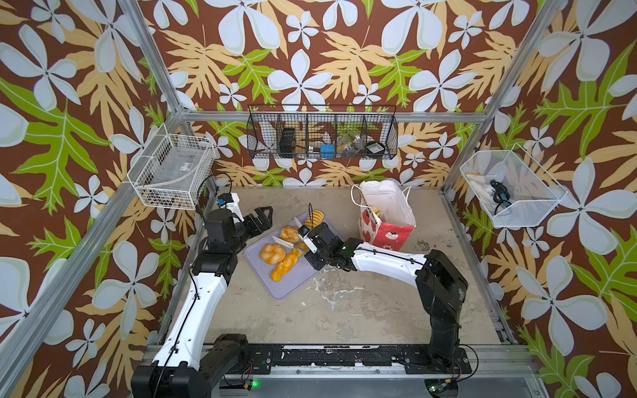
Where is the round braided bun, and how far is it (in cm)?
(272, 254), 96.0 cm
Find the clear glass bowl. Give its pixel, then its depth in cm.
(350, 144), 97.8 cm
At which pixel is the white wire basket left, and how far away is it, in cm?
(174, 169), 81.0 cm
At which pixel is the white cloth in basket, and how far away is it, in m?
(481, 183), 0.881 m
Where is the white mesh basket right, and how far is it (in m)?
(514, 190), 0.834 m
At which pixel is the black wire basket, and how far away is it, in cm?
(278, 132), 99.4 cm
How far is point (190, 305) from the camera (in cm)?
46.5
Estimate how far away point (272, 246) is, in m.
0.981
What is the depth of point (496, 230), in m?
0.923
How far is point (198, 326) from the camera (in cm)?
44.1
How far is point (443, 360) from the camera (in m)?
0.644
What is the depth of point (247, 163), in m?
1.176
